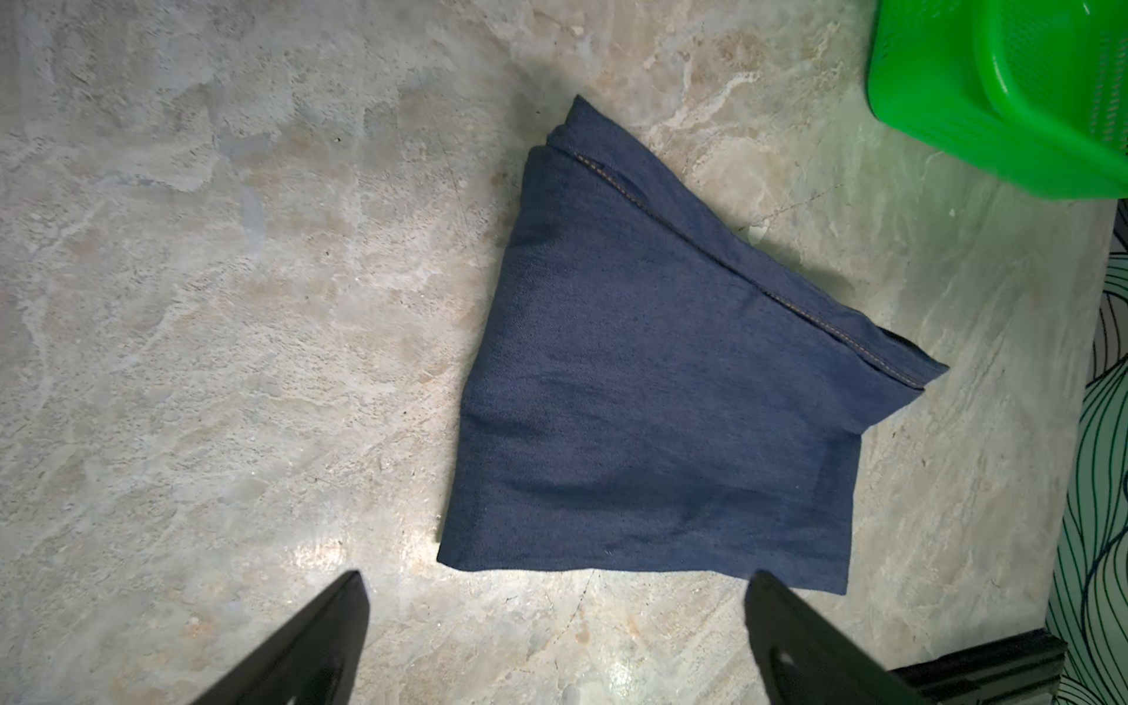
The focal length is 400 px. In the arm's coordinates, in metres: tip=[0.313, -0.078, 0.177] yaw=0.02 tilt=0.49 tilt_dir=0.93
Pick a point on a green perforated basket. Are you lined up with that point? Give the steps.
Green perforated basket: pixel (1000, 79)
Going straight down, the gripper lands at: (473, 430)
Offset right in the image: about 0.319 m
Offset up in the image: about 0.202 m
Image right, in the arm's axes = (cos(yaw), sin(yaw)) = (cos(0.02), sin(0.02)) = (1.000, 0.020)
Image up, in the arm's axes = (-sin(yaw), cos(yaw)) = (-0.020, 1.000)
Move = offset right * image right + offset up * image up = 0.319 * (1.000, 0.020) + 0.202 * (-0.020, 1.000) = (0.315, 0.208) m
Target = tip + move = (0.313, -0.078) + (0.315, 0.208) = (0.628, 0.130) m
Distance to move = sqrt(0.315^2 + 0.208^2) = 0.377 m
Lined up (within 0.02 m)? 0.377 >= 0.02, so no
